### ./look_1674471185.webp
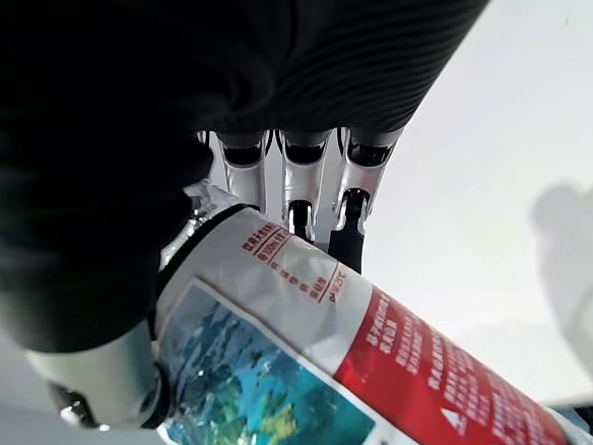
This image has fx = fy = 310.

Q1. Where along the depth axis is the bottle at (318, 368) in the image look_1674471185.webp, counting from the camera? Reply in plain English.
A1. The camera sees the bottle at (318, 368) in the image look_1674471185.webp at a depth of 0.076m.

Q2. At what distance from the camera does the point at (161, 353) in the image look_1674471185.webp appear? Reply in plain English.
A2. The distance from the camera to the point at (161, 353) in the image look_1674471185.webp is 0.077m.

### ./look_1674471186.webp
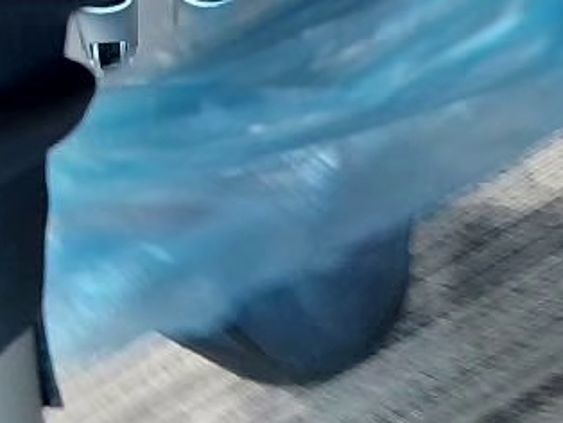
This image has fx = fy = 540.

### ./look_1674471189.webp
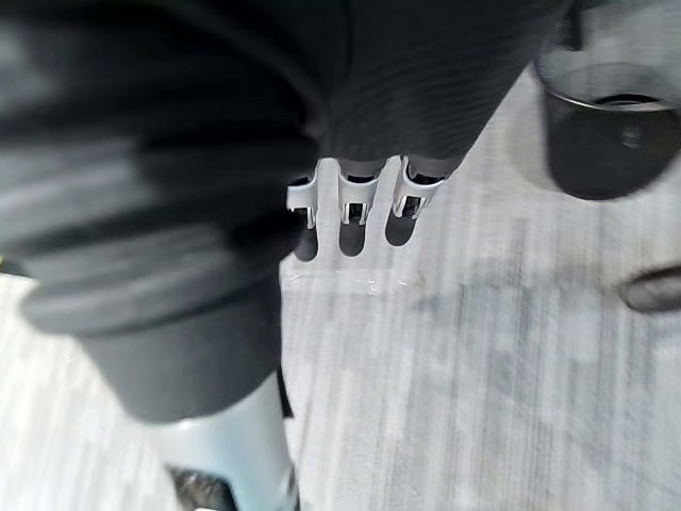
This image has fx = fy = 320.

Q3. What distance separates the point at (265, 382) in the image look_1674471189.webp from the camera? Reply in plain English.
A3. In camera coordinates, the point at (265, 382) in the image look_1674471189.webp has a depth of 0.064m.

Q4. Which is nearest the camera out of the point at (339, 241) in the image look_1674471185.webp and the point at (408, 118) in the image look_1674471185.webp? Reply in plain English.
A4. Of the two, the point at (339, 241) in the image look_1674471185.webp and the point at (408, 118) in the image look_1674471185.webp, the one nearest the camera is the point at (408, 118) in the image look_1674471185.webp.

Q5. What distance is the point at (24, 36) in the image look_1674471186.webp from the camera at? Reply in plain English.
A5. Along the camera's viewing axis, the point at (24, 36) in the image look_1674471186.webp is 0.051m out.

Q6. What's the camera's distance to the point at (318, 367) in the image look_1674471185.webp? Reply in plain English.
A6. Measured from the camera, the point at (318, 367) in the image look_1674471185.webp is 0.076m away.

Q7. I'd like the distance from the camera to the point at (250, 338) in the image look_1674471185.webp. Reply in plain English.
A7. In camera coordinates, the point at (250, 338) in the image look_1674471185.webp has a depth of 0.078m.

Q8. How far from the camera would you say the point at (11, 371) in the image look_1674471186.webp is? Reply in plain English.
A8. The camera depth at the point at (11, 371) in the image look_1674471186.webp is 0.064m.

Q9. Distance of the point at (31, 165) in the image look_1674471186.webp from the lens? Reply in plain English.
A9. The point at (31, 165) in the image look_1674471186.webp has a depth from the camera of 0.058m.

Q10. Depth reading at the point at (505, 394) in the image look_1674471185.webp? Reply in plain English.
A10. The camera is separated from the point at (505, 394) in the image look_1674471185.webp by 0.088m.

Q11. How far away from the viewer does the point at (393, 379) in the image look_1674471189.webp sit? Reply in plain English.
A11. The camera depth at the point at (393, 379) in the image look_1674471189.webp is 0.599m.

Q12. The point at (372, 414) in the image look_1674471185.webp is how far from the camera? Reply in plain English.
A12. Looking through the camera, the point at (372, 414) in the image look_1674471185.webp is about 0.072m away.

